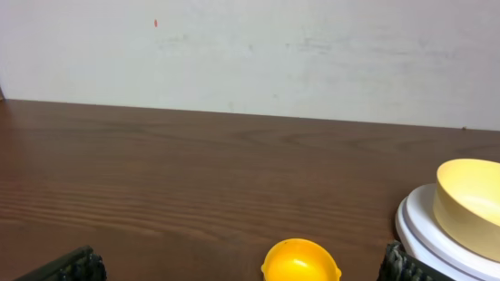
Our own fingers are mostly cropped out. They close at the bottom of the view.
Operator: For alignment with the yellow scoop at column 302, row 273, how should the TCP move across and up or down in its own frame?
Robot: Move the gripper 5.4cm right and 13.6cm down.
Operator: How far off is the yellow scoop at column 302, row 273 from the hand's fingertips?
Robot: Estimated at 19.4cm.
